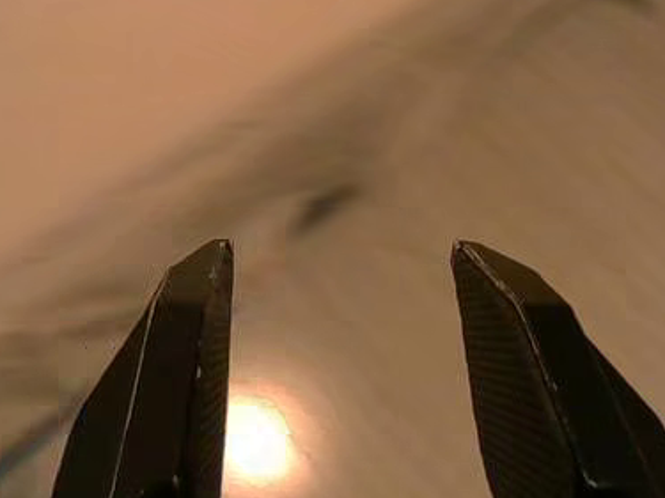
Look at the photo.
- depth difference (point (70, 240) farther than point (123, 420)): 310mm.
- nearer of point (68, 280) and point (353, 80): Point (68, 280).
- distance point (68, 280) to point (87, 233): 29mm.
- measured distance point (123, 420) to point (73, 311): 370mm.
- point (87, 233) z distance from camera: 390mm.
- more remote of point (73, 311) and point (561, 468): Point (73, 311).
